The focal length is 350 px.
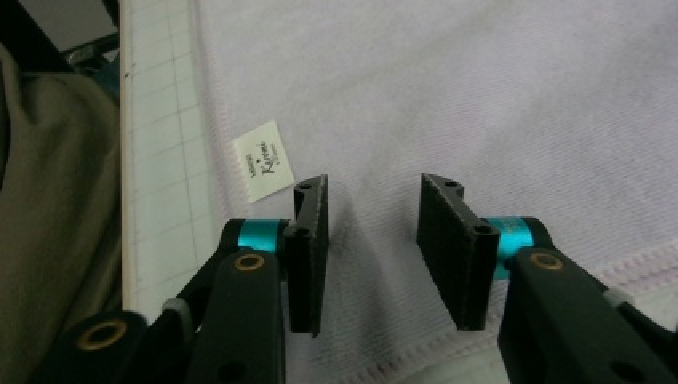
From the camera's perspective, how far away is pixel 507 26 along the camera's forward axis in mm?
148

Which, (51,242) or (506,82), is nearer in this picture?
(506,82)

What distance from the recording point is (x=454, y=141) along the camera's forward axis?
0.129m

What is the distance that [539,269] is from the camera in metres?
0.066

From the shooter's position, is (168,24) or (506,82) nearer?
(506,82)

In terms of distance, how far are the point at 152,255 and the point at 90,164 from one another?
0.150 meters

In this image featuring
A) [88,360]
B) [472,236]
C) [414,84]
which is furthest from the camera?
[414,84]

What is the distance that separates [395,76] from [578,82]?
0.069 m

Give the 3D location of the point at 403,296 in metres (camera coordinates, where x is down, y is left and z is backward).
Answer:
(0.033, -0.020, -0.108)

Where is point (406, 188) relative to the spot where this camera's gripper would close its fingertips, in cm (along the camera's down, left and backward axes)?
(-0.8, -1.6, -1.3)

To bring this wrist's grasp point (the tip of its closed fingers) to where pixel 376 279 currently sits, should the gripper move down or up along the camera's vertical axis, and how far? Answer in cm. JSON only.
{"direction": "down", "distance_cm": 2.2}

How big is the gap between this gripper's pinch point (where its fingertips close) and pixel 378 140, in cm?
3.5

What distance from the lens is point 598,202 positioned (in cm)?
11.1

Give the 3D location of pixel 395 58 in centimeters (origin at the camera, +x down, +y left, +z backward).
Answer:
(-5.8, -2.5, -15.2)

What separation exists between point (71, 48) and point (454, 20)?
4.646 ft

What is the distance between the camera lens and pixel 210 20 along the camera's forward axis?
0.190 m

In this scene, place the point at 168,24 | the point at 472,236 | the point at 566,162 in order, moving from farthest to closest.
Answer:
1. the point at 168,24
2. the point at 566,162
3. the point at 472,236

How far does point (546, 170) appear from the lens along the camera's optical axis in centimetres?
12.0

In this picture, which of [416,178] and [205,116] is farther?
[205,116]

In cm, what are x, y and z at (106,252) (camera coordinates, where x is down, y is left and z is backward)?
(3.8, 14.6, -21.7)

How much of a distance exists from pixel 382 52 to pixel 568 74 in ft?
0.244

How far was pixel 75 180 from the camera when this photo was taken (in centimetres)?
21.9

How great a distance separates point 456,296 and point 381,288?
3.8cm

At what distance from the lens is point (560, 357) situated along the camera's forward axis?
0.052 meters

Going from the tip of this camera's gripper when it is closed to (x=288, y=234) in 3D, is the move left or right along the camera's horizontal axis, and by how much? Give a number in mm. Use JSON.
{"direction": "left", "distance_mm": 19}

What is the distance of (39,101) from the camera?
236 millimetres

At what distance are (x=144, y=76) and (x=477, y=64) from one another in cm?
16.0
